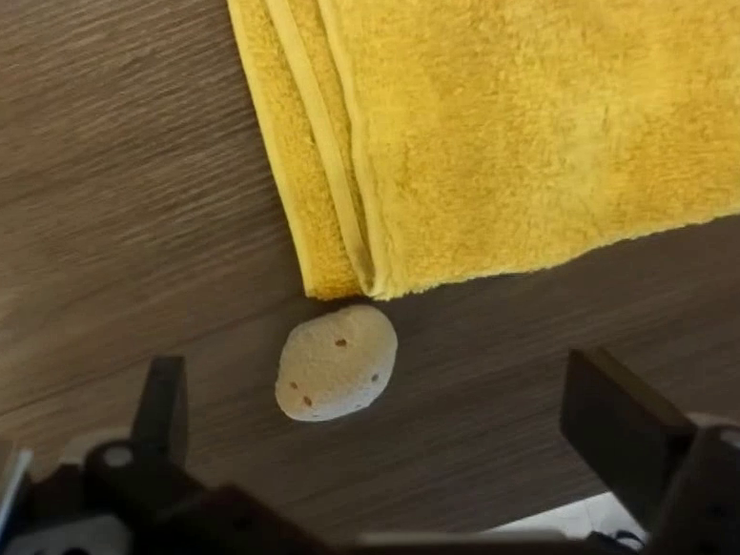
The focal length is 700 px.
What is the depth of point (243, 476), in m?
0.327
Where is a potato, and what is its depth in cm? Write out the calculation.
Location: (336, 364)
Endpoints: (275, 387), (398, 342)
Apparent span = √((398 - 275)² + (387 - 342)²) = 131 px
True span ≈ 5.5 cm
Depth = focal length · true span / apparent span = 700 · 5.5 / 131 = 29.4 cm
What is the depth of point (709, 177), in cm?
25.9
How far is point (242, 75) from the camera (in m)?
0.262
